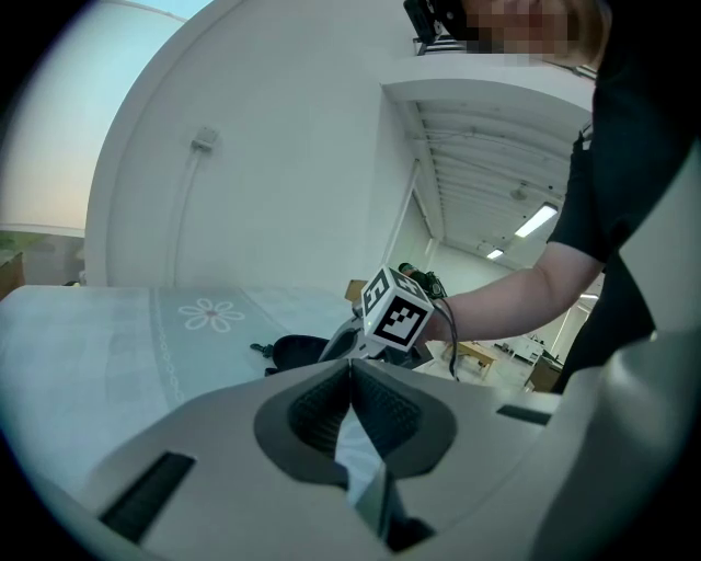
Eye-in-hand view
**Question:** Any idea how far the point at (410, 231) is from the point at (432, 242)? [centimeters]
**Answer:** Estimated: 169.7 cm.

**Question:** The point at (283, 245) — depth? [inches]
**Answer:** The depth is 33.4 in.

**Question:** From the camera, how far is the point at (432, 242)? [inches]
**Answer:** Maybe 167.2 in.

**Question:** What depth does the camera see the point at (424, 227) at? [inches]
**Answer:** Close to 139.1 in.

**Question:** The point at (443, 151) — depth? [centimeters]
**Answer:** It's about 164.6 cm away.

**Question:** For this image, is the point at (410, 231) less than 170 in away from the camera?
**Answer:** yep

